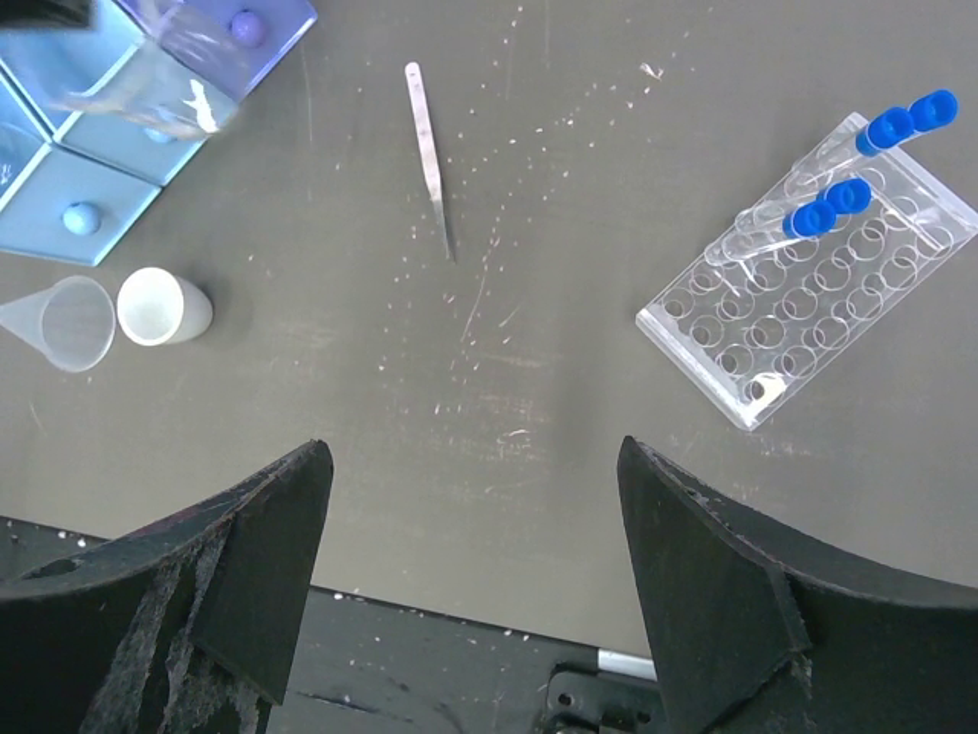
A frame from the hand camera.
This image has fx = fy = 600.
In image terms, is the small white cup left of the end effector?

Yes.

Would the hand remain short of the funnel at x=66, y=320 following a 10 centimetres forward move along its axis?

Yes.

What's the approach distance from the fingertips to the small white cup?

17.0 centimetres.

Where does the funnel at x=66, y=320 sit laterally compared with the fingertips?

Left 28.2 centimetres.

